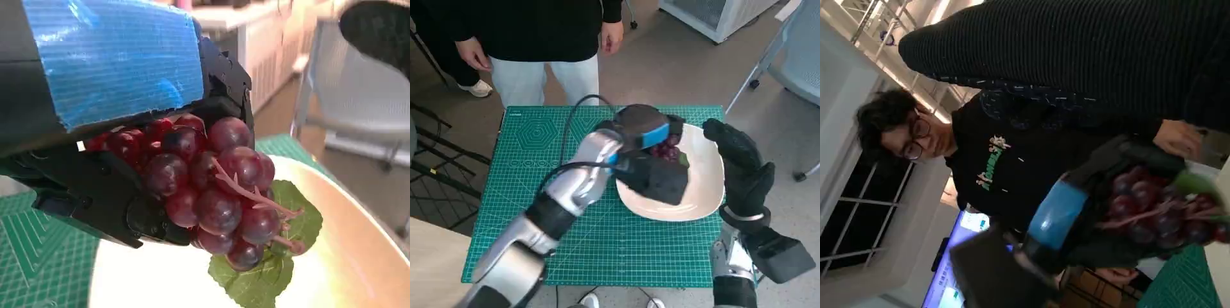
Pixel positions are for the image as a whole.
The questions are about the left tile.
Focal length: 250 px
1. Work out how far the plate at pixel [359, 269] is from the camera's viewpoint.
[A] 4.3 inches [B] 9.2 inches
B
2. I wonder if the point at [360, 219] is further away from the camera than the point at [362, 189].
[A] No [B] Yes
A
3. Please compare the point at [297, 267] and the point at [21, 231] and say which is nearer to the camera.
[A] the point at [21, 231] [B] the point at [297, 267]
B
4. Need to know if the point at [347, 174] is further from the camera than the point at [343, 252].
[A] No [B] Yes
B
